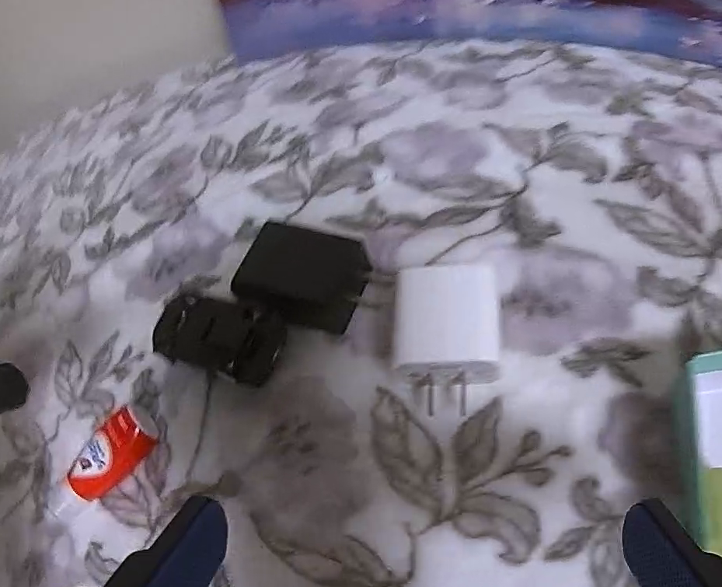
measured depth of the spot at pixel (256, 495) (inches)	7
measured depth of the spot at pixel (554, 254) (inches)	8
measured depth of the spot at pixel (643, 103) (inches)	10
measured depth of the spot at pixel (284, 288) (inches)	8
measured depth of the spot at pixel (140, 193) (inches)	13
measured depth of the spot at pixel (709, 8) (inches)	10
